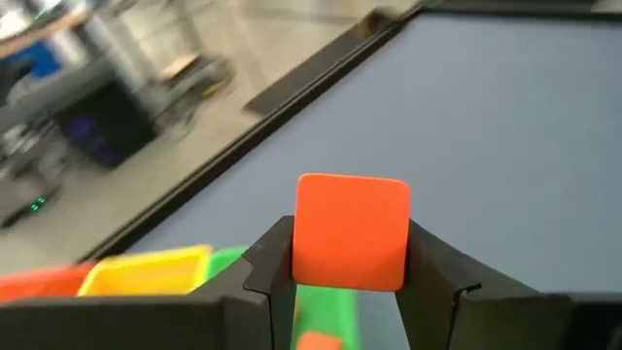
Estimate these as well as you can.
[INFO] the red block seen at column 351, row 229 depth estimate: 3.3in
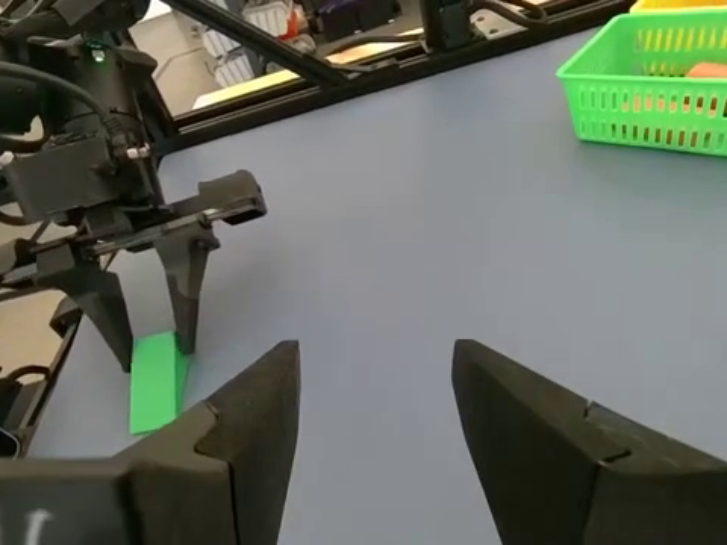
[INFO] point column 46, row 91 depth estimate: 10.4in
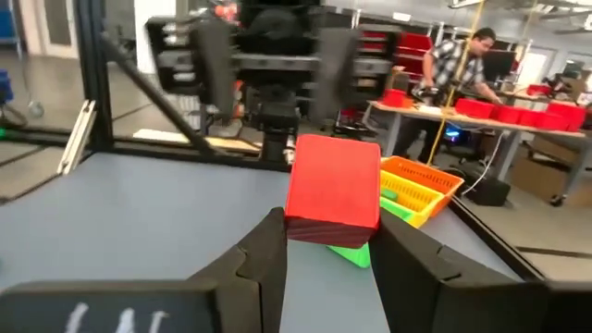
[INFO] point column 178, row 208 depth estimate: 17.4in
